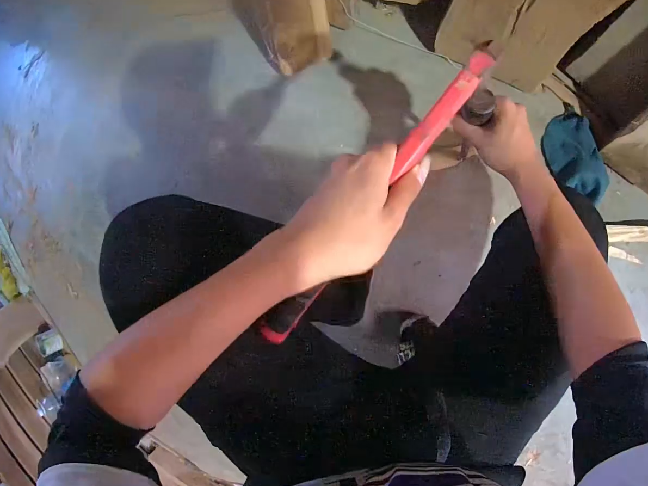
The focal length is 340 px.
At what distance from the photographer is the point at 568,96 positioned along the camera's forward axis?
0.50 metres

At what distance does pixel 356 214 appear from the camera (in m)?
0.22

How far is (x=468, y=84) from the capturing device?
22.8cm

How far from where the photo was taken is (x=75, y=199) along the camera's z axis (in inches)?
36.82

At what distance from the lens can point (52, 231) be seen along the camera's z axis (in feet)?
3.35

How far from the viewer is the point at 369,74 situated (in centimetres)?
63.4

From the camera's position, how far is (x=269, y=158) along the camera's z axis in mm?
713

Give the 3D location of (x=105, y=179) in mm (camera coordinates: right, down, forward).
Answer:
(-679, -209, 870)

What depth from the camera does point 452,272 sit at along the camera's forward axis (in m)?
0.61

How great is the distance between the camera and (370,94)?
0.65 metres

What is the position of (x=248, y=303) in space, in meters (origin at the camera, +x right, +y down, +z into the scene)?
(-0.054, 0.042, 0.233)
